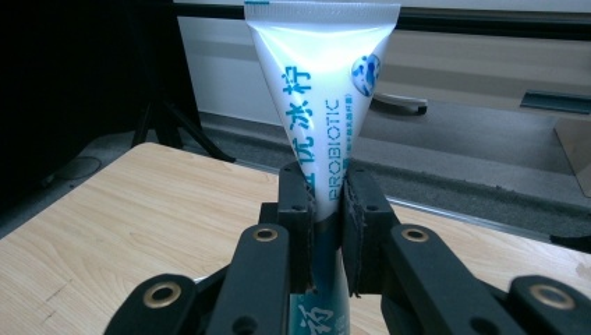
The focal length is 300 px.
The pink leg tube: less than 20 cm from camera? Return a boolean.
I'd need a view that shows the pink leg tube, and this one doesn't.
